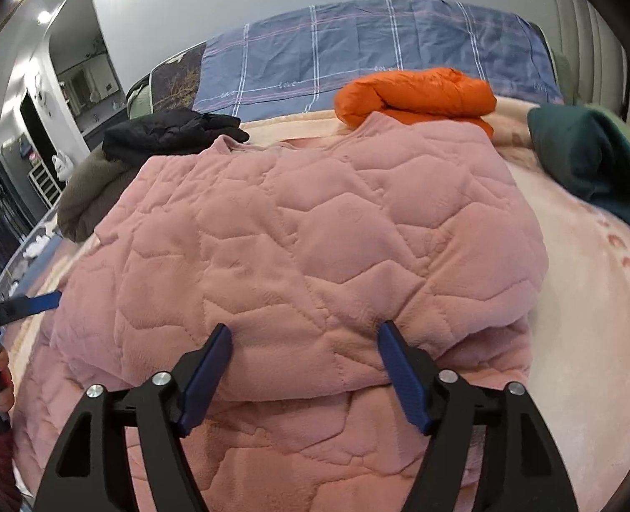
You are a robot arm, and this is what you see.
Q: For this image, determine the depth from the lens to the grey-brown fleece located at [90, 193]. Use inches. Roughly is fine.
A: 14 in, roughly.
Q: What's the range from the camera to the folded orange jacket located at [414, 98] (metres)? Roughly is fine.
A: Looks like 0.25 m.
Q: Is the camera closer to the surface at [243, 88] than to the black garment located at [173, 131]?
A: no
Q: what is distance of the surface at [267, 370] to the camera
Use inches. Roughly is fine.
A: The surface at [267, 370] sits about 4 in away.
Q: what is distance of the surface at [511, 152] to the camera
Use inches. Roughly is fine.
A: Somewhere near 13 in.
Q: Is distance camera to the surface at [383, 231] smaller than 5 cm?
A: no
